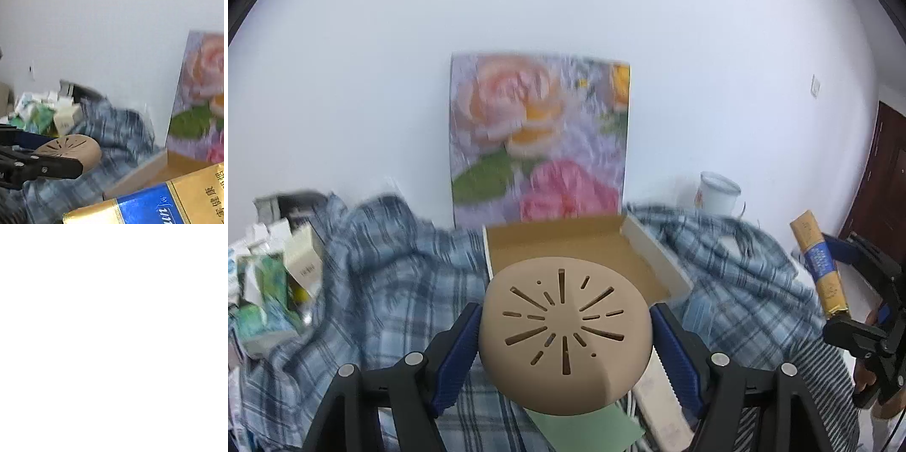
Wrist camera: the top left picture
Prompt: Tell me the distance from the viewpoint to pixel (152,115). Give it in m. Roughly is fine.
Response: 0.65 meters

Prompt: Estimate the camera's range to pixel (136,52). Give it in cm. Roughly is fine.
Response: 64 centimeters

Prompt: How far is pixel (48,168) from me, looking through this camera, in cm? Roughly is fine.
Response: 20 centimeters

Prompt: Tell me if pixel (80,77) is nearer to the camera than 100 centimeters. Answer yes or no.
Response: yes

